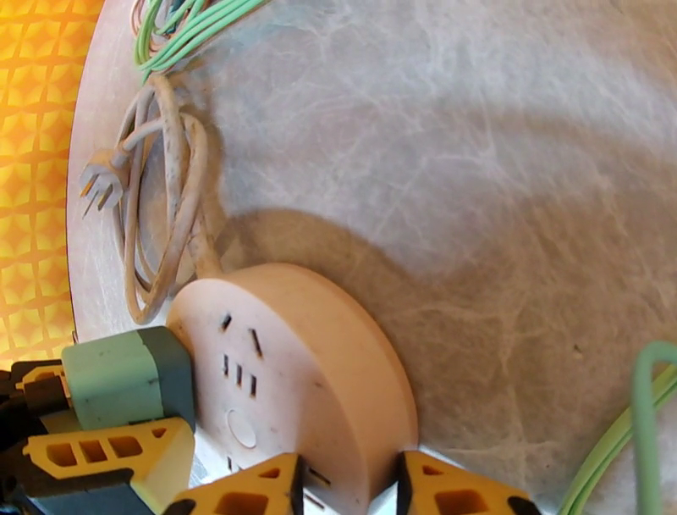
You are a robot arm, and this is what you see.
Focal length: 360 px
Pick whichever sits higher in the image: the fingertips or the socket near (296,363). the socket near (296,363)
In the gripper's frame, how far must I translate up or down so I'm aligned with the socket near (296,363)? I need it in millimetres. 28 up
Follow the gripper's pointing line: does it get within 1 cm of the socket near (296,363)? no
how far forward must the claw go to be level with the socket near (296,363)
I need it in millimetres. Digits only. 7
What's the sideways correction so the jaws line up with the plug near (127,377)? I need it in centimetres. 7.1 to the left
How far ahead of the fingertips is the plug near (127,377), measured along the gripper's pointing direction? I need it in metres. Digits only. 0.009
